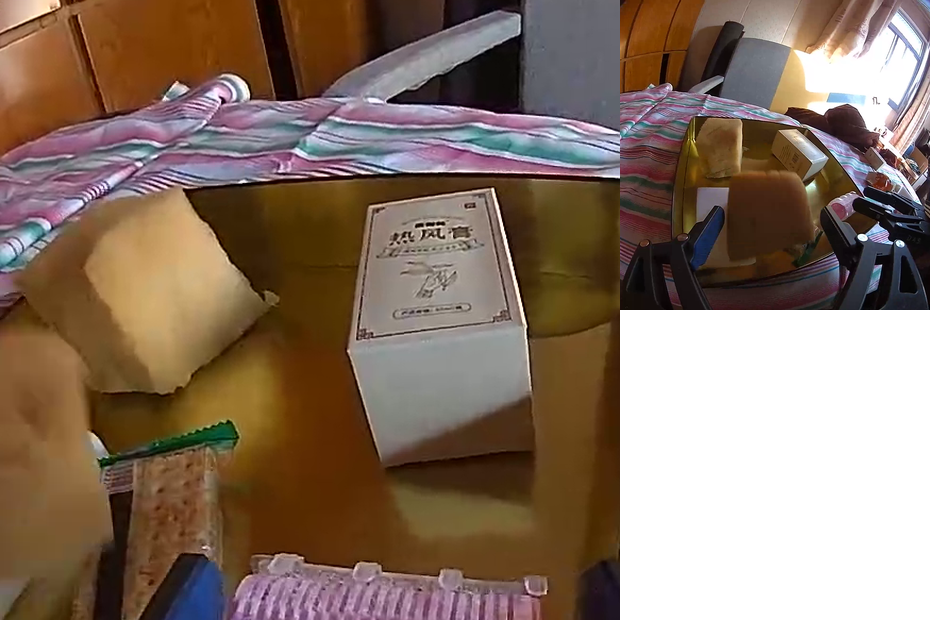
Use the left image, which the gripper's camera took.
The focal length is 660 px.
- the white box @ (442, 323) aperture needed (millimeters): 48
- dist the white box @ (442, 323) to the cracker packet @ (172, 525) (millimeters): 97
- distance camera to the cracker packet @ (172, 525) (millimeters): 180
